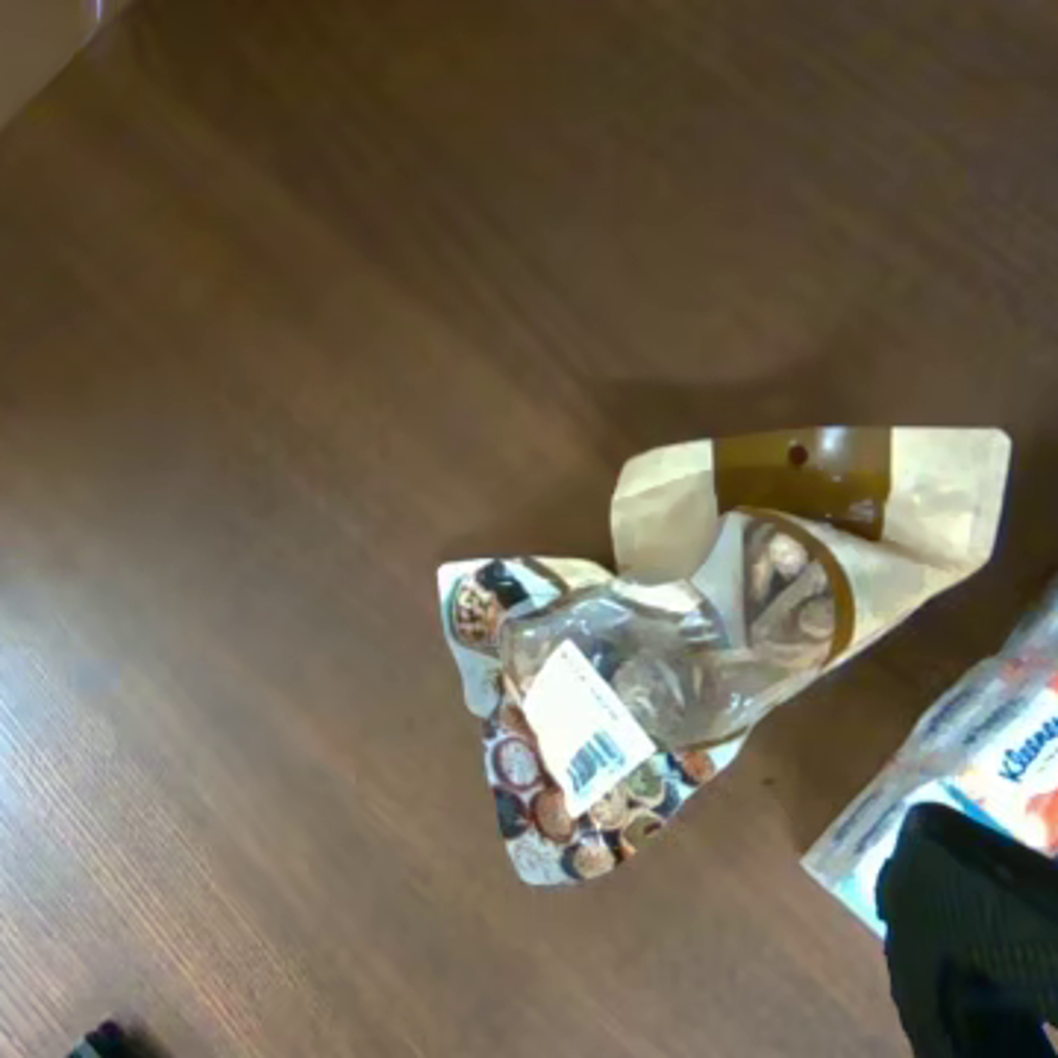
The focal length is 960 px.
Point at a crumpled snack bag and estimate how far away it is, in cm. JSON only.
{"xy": [642, 706], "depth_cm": 32.8}
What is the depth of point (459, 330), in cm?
43.2
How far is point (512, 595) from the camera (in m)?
0.400
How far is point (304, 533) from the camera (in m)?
0.426
